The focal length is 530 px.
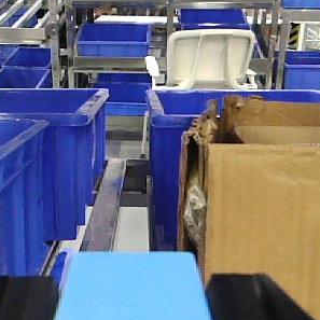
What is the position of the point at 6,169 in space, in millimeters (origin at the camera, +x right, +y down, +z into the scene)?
(-130, 8, 449)

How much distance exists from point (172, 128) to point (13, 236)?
244mm

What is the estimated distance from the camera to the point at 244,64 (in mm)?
2275

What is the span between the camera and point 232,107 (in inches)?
24.27

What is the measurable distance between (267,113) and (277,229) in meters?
0.29

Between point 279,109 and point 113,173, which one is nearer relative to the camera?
point 279,109

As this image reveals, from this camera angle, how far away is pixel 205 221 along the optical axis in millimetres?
344

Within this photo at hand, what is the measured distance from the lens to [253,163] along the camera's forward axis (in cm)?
33.1

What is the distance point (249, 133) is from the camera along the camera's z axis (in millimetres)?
595

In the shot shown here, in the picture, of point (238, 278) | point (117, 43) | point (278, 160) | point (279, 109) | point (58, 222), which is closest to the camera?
point (238, 278)

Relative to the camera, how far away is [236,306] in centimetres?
10.0

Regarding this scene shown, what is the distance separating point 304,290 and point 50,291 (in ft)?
0.89

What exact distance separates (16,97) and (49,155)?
449 millimetres

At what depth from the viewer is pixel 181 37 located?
2.22 m

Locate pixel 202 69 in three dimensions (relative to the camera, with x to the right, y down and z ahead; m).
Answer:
(0.183, -0.383, 2.278)

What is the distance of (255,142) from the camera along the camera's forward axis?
58.8cm

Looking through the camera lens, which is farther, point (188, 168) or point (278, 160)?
point (188, 168)
